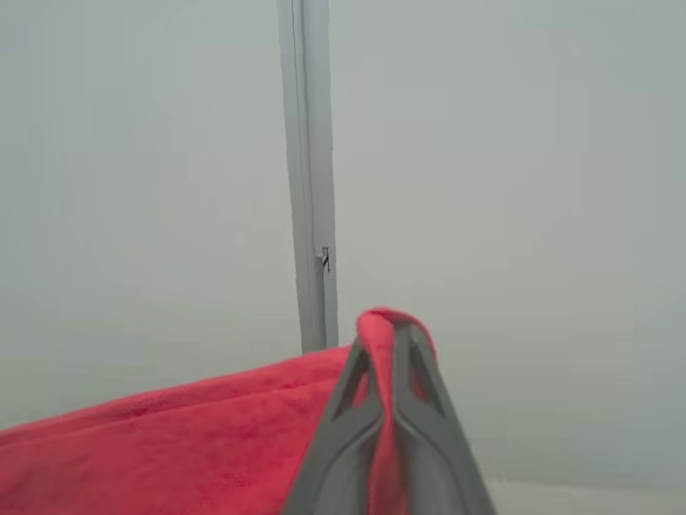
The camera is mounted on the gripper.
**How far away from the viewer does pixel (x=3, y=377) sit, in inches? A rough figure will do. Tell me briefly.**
Pixel (x=3, y=377) sits 35 inches from the camera.

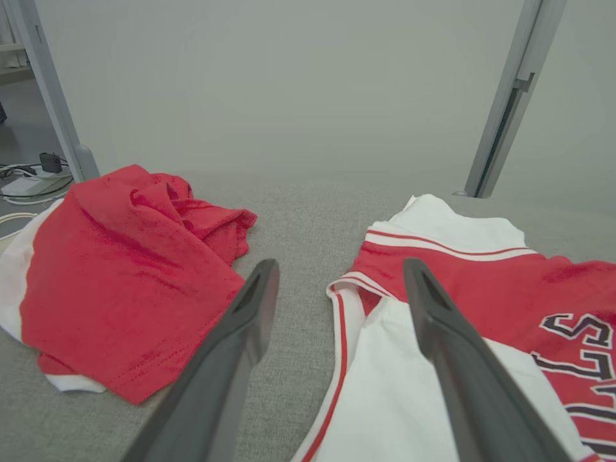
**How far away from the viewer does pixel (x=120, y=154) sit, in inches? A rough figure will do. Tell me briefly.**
Pixel (x=120, y=154) sits 35 inches from the camera.

